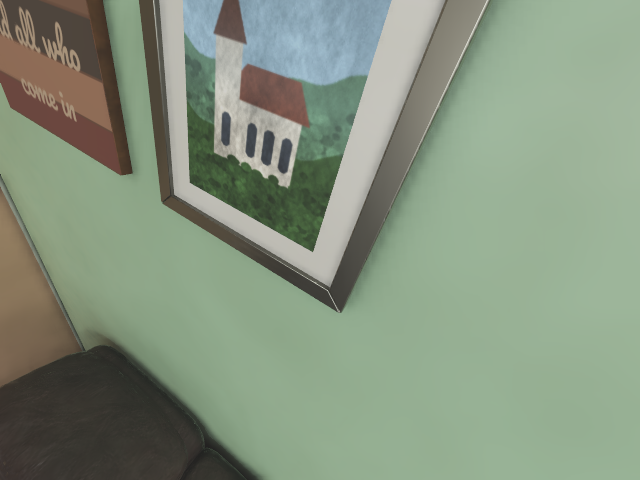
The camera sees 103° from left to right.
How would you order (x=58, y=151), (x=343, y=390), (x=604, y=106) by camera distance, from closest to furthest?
(x=604, y=106) < (x=343, y=390) < (x=58, y=151)

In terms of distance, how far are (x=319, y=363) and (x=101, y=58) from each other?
1.487 ft

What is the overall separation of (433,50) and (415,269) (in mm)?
158

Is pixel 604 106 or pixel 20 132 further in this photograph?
pixel 20 132

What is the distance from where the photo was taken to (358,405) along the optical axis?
0.347m

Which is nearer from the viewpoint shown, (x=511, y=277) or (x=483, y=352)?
(x=511, y=277)

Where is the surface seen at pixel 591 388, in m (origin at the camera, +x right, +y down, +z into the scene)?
(0.210, 0.115, 0.196)

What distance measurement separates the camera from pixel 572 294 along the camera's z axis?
177mm

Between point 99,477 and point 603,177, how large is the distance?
0.947m

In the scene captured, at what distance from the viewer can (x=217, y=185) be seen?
28.3 cm

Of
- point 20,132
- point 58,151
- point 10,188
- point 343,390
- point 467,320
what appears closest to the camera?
point 467,320

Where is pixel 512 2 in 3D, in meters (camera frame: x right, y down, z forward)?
(0.103, -0.126, 0.135)

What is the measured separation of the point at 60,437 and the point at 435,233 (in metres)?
0.918

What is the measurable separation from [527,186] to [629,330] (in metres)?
0.120

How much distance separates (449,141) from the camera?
0.570ft

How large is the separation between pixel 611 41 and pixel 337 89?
144 millimetres

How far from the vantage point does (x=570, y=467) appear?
0.233 metres

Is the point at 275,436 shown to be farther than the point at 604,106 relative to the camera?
Yes

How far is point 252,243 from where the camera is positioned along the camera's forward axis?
0.954 ft

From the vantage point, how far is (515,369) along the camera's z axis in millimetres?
219

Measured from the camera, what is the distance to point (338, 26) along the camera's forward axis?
16.6 cm

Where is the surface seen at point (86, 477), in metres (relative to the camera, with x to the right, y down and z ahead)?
(-0.506, 0.514, 0.550)

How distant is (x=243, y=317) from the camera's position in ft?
1.296
